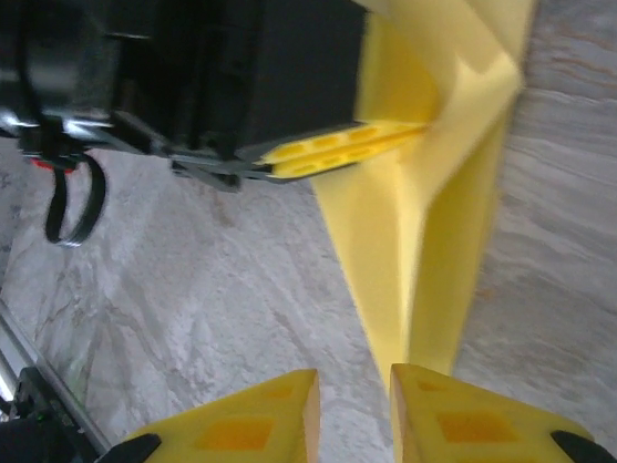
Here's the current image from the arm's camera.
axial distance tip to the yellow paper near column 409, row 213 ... 3 in
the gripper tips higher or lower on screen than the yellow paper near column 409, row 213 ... lower
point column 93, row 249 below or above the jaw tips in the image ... above
